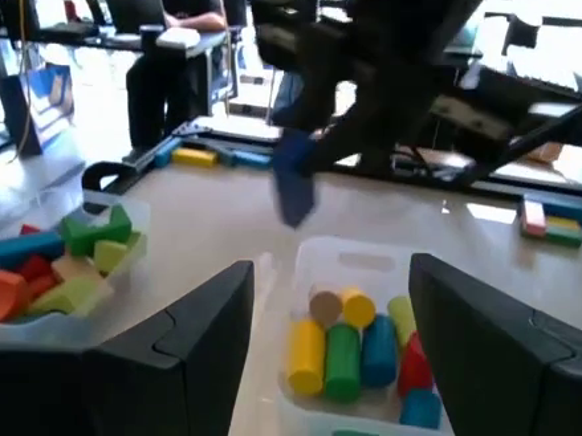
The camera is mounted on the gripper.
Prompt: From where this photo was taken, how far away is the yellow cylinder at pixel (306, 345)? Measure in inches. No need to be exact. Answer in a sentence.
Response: The depth of the yellow cylinder at pixel (306, 345) is 15 in.

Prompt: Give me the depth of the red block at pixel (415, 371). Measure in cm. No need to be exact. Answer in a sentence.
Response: The distance from the camera to the red block at pixel (415, 371) is 34 cm.

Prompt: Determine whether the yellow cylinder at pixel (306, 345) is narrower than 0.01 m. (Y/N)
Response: N

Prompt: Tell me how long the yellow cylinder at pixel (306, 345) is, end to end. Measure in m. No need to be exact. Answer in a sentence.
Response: The length of the yellow cylinder at pixel (306, 345) is about 0.06 m.

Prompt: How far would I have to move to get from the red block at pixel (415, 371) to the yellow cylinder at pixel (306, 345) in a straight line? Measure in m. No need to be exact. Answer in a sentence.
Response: The direct distance between the red block at pixel (415, 371) and the yellow cylinder at pixel (306, 345) works out to 0.09 m.

